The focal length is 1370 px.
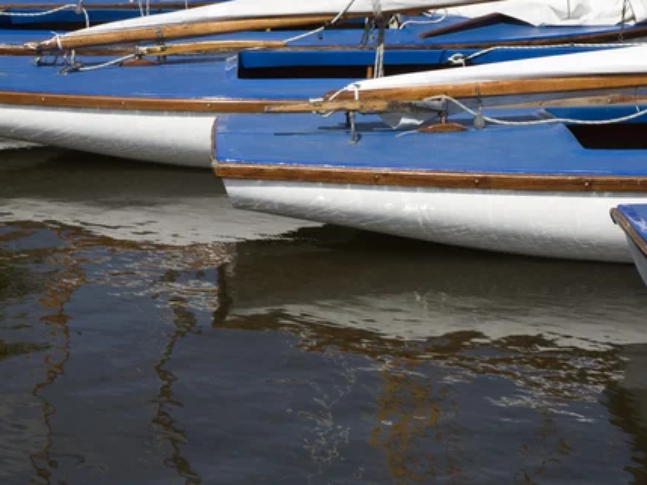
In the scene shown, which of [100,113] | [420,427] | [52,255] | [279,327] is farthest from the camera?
[100,113]

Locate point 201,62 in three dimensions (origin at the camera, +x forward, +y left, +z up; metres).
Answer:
(12.51, 1.11, 1.63)

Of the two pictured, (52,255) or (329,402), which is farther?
(52,255)

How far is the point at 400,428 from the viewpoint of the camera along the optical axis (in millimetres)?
6877

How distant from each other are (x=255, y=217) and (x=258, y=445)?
168 inches

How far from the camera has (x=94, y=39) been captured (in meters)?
11.7

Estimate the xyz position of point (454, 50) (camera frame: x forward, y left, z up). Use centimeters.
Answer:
(1269, -121, 178)

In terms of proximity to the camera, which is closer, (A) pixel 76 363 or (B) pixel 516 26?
(A) pixel 76 363

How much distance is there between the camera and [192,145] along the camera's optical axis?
38.3 feet

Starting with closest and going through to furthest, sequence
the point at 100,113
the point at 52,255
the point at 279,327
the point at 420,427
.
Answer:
1. the point at 420,427
2. the point at 279,327
3. the point at 52,255
4. the point at 100,113

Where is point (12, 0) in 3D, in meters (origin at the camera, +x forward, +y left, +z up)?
(16.83, 3.77, 2.94)

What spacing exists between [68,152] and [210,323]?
520cm

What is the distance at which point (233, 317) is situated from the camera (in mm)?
8483

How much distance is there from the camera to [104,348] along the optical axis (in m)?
7.97

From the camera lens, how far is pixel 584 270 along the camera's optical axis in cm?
923

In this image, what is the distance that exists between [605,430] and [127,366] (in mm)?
2665

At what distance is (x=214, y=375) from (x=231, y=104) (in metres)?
4.15

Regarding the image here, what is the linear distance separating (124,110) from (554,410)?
5.77 m

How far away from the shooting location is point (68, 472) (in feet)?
21.1

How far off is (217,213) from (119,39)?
6.22ft

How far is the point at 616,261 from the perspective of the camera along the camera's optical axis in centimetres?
912

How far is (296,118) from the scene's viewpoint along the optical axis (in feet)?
33.0

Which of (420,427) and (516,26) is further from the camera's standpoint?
(516,26)
